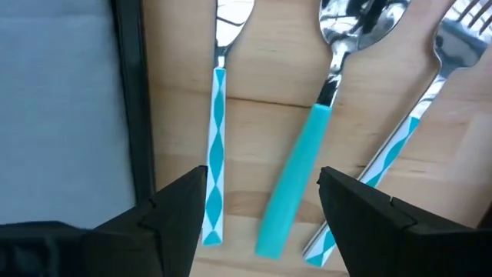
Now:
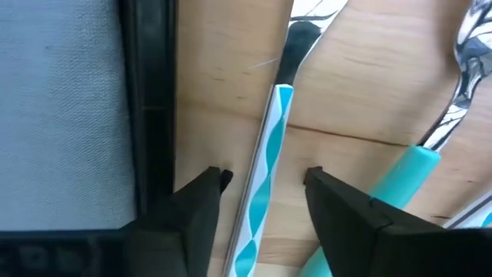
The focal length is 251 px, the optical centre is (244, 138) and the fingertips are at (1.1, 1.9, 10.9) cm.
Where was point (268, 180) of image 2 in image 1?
[219, 137]
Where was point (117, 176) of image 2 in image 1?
[117, 147]
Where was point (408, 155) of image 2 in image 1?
[313, 112]
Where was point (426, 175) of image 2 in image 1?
[325, 124]
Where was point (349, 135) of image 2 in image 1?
[273, 101]
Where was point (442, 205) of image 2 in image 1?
[358, 155]
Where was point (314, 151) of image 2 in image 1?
[251, 116]
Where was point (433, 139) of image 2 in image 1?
[324, 98]
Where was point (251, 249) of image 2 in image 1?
[217, 196]
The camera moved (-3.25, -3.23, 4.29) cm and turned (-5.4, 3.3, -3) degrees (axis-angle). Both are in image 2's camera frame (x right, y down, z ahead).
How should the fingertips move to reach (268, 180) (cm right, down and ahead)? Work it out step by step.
Match in image 1: (219, 137)
Lens distortion: small
Without the rotation = (219, 137) rotated by (5.4, -3.3, 3) degrees = (205, 111)
Shift in y = 111 - 180 = -69 px
Pixels from centre = 111 - 138 = -27 px
Depth = (focal length * move down - pixels from centre * move ahead) / shift = (251 * (-3.23) - (-27) * 4.29) / (-69) = (-810.73 - (-115.83)) / (-69) = -694.9 / (-69) = 10.1 cm
Right of the camera = (x - centre x) * depth / focal length = (268 - 244) * 10.1 / 251 = 1.0 cm
Down from the camera = (y - centre y) * depth / focal length = (180 - 138) * 10.1 / 251 = 1.7 cm
Offset = (right, down, depth) - fingertips = (1.0, 1.7, 10.1) - (1.1, 1.9, 10.9) = (-0.1, -0.2, -0.8) cm
Between the fingers? yes
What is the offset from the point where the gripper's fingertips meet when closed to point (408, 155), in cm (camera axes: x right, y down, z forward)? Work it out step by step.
Match in image 1: (313, 112)
Lens distortion: small
Without the rotation = (313, 112) rotated by (5.4, -3.3, 3) degrees = (300, 92)
Shift in x = 300 - 408 = -108 px
Pixels from centre = 300 - 244 = 56 px
Depth = (focal length * move right - pixels from centre * move ahead) / shift = (251 * (-3.25) - 56 * 4.29) / (-108) = (-815.75 - 240.24) / (-108) = -1055.99 / (-108) = 9.8 cm
Right of the camera = (x - centre x) * depth / focal length = (408 - 244) * 9.8 / 251 = 6.4 cm
Down from the camera = (y - centre y) * depth / focal length = (155 - 138) * 9.8 / 251 = 0.7 cm
Offset = (right, down, depth) - fingertips = (6.4, 0.7, 9.8) - (1.1, 1.9, 10.9) = (5.3, -1.2, -1.1) cm
Between the fingers? no
